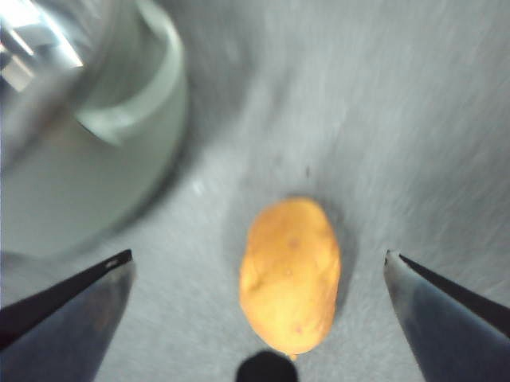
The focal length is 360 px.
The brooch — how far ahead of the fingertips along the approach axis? No brooch visible.
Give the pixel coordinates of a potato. x=291, y=274
